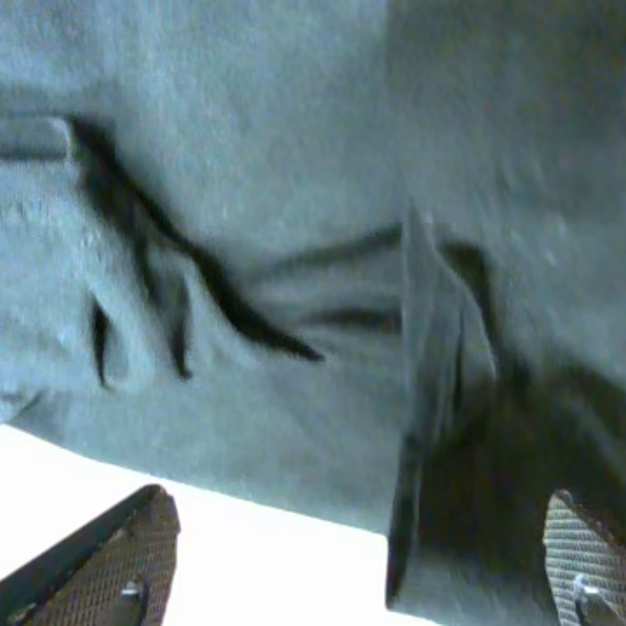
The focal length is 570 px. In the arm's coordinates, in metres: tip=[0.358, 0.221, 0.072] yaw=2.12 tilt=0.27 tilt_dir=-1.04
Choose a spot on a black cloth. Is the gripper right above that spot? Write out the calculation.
Black cloth: at (402, 263)
Where the gripper would land: (422, 353)
Offset right in the image ≈ -0.007 m
Offset up in the image ≈ 0.023 m
Image right, in the arm's axes = (cos(yaw), sin(yaw)) = (cos(2.12), sin(2.12)) = (-0.522, 0.853)
Image up, in the arm's axes = (-sin(yaw), cos(yaw)) = (-0.853, -0.522)
Move = offset right × image right + offset up × image up = -0.007 × (-0.522, 0.853) + 0.023 × (-0.853, -0.522) = (-0.016, -0.018) m
New position = tip + move = (0.358, 0.221) + (-0.016, -0.018) = (0.342, 0.203) m
Distance to move = √((-0.016)² + (-0.018)²) = 0.024 m
Lined up (within 0.02 m)? 0.024 ≥ 0.02, so no
